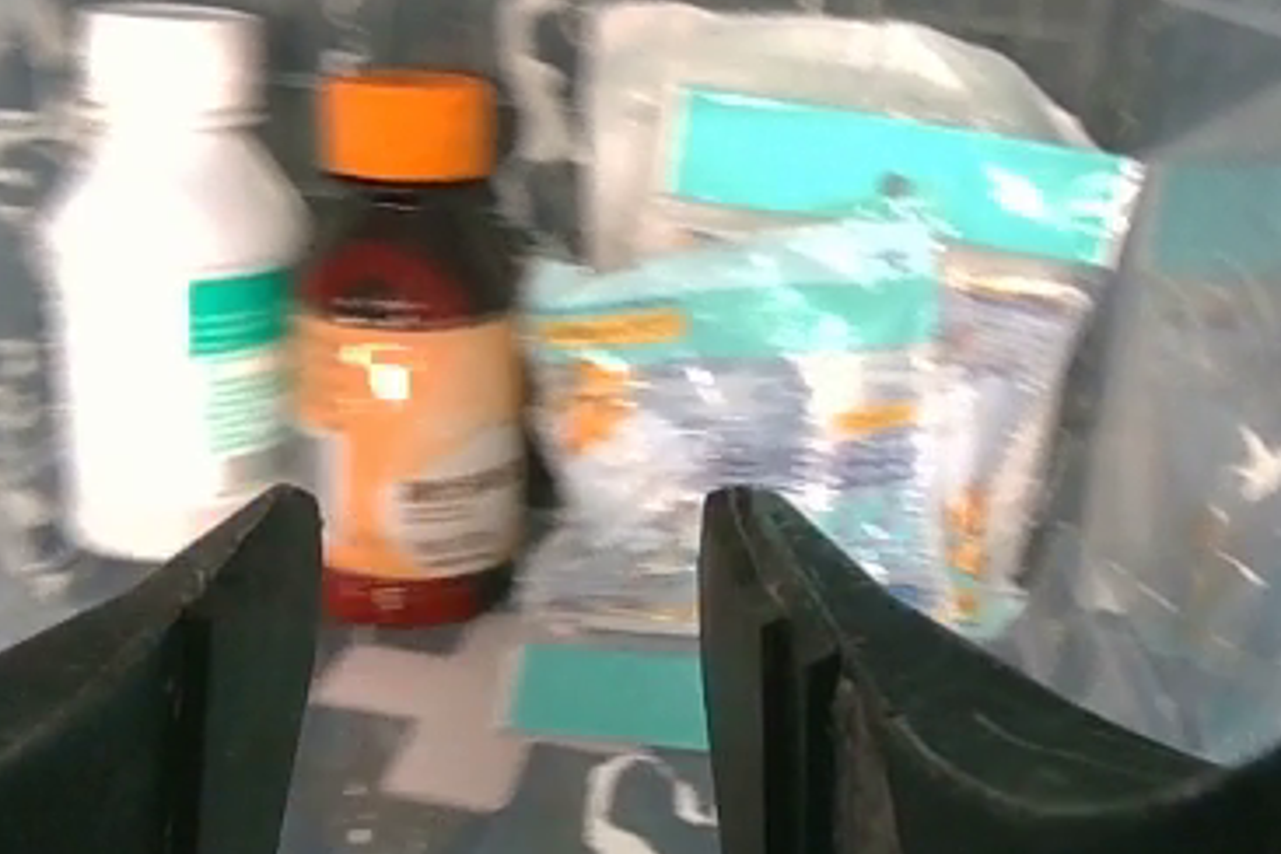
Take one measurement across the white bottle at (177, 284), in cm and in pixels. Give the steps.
Actual size ≈ 4.4 cm
Edges: (50, 273), (287, 294)
Size in pixels = sqrt((287 - 50)^2 + (294 - 273)^2) = 238 px
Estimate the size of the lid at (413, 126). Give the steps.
Actual size ≈ 2.9 cm
Edges: (323, 126), (491, 126)
Size in pixels = 491 - 323 = 168 px
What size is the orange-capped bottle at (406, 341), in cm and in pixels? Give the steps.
Actual size ≈ 9.9 cm
Edges: (395, 71), (419, 623)
Size in pixels = sqrt((419 - 395)^2 + (623 - 71)^2) = 553 px
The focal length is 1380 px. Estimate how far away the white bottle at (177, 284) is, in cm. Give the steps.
Distance = focal length * actual size / size in pixels = 1380 * 4.4 / 238 = 25.5 cm
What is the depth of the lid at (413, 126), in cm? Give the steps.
Distance = focal length * actual size / size in pixels = 1380 * 2.9 / 168 = 23.8 cm
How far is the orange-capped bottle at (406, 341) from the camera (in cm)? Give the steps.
Distance = focal length * actual size / size in pixels = 1380 * 9.9 / 553 = 24.7 cm
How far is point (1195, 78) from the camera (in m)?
0.231
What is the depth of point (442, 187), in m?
0.241
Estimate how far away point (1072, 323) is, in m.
0.236
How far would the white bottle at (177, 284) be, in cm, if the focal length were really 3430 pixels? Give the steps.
Distance = focal length * actual size / size in pixels = 3430 * 4.4 / 238 = 63.4 cm
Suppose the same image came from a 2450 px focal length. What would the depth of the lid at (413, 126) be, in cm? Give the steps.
Distance = focal length * actual size / size in pixels = 2450 * 2.9 / 168 = 42.3 cm
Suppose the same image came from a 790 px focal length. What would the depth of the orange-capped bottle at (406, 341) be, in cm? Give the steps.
Distance = focal length * actual size / size in pixels = 790 * 9.9 / 553 = 14.1 cm
